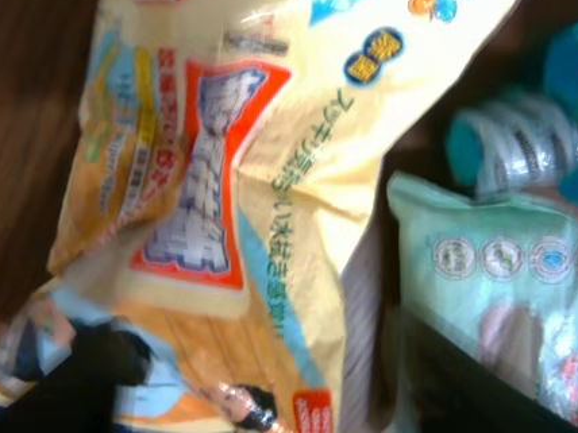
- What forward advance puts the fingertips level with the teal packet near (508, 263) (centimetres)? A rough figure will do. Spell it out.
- six centimetres
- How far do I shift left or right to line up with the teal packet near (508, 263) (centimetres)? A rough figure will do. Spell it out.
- right: nine centimetres
